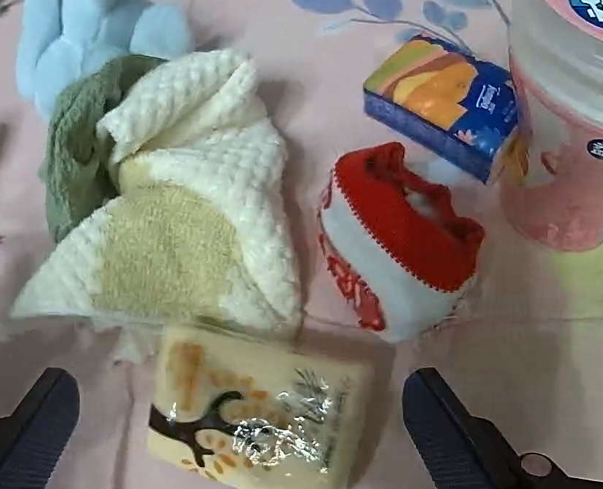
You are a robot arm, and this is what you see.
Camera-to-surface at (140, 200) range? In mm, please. 168
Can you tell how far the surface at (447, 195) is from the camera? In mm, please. 149
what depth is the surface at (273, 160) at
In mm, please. 175
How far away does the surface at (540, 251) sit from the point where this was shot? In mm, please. 168
